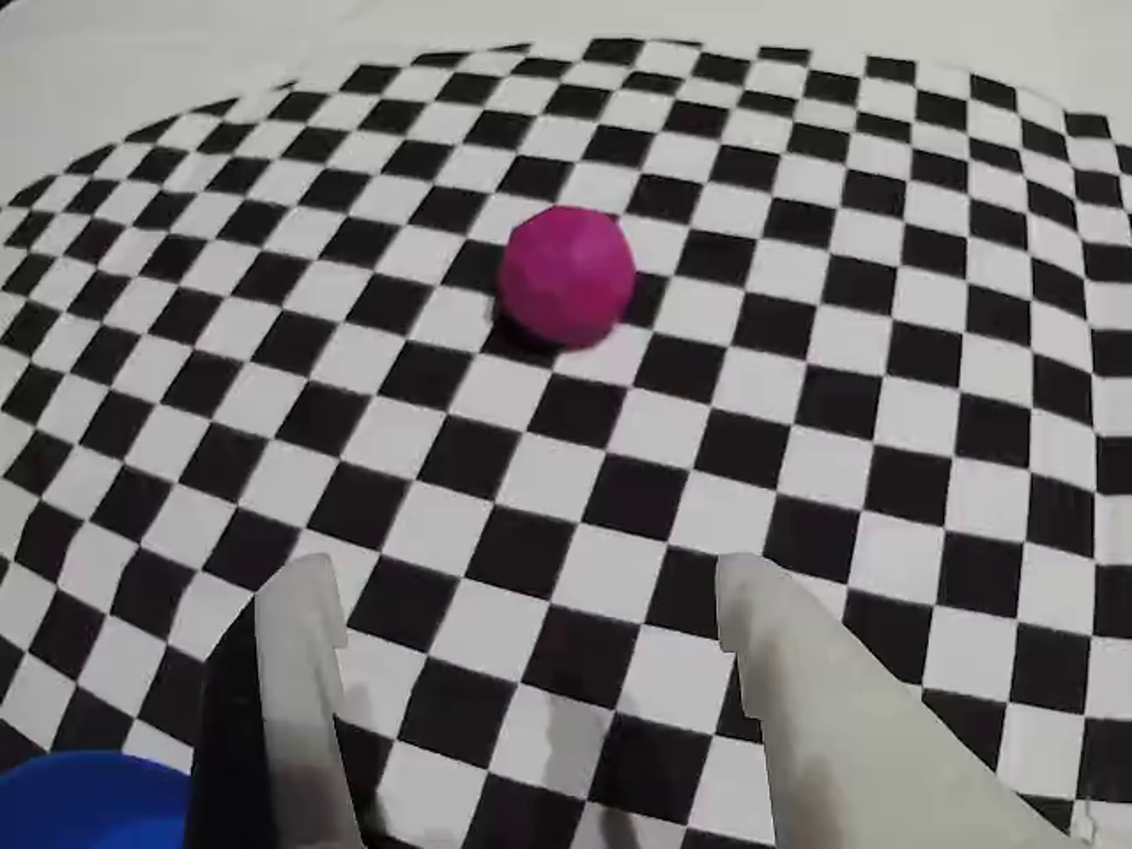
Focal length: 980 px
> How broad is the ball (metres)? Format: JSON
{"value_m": 0.03}
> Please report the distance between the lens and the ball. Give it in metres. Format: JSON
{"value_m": 0.22}
